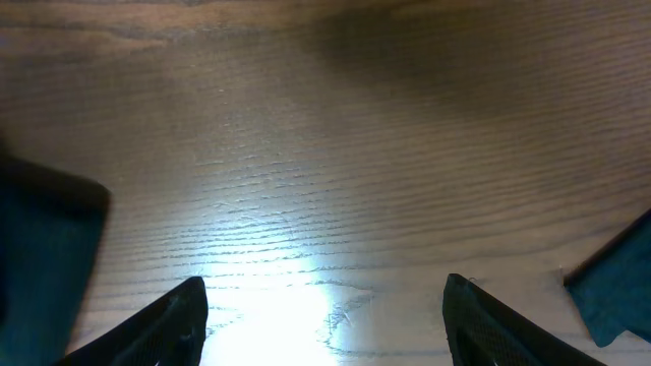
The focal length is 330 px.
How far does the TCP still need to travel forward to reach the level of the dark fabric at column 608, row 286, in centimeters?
Approx. 10.7 cm

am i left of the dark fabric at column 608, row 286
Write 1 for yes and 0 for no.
1

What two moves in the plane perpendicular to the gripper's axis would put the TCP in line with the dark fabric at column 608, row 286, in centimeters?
Right by 19.9 cm; down by 9.0 cm

